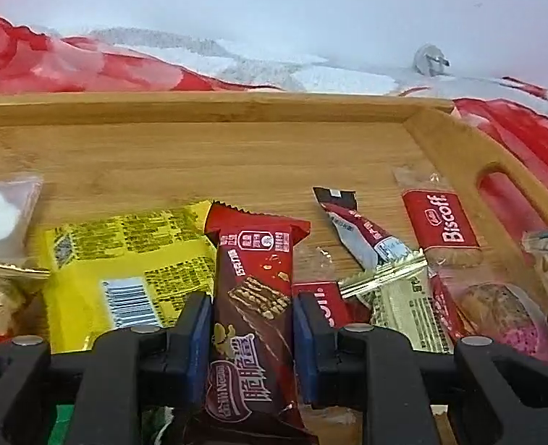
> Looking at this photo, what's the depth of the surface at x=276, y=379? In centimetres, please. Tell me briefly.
The camera sees the surface at x=276, y=379 at a depth of 14.0 centimetres.
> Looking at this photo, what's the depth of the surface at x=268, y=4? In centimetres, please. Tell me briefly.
The camera sees the surface at x=268, y=4 at a depth of 49.1 centimetres.
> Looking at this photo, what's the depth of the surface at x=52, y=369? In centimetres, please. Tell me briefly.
The camera sees the surface at x=52, y=369 at a depth of 9.0 centimetres.
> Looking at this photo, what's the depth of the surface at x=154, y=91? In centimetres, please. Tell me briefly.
The camera sees the surface at x=154, y=91 at a depth of 34.1 centimetres.
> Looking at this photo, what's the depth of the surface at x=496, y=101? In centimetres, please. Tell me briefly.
The camera sees the surface at x=496, y=101 at a depth of 47.8 centimetres.
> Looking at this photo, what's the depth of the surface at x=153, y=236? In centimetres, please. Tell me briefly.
The camera sees the surface at x=153, y=236 at a depth of 23.2 centimetres.
